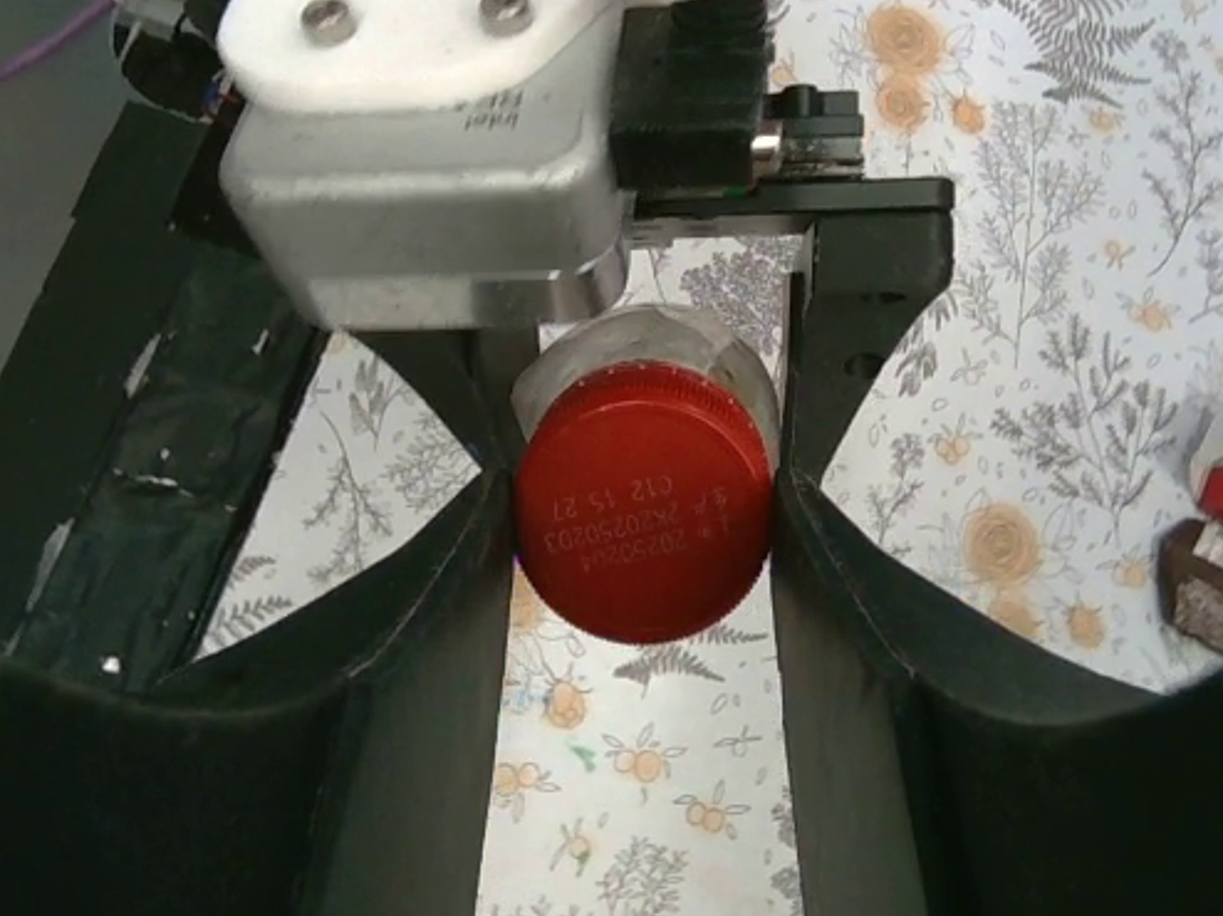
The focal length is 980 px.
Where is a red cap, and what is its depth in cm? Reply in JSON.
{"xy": [644, 483], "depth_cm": 14.0}
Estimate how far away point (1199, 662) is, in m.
0.471
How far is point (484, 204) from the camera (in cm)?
9.9
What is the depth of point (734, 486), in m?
0.140
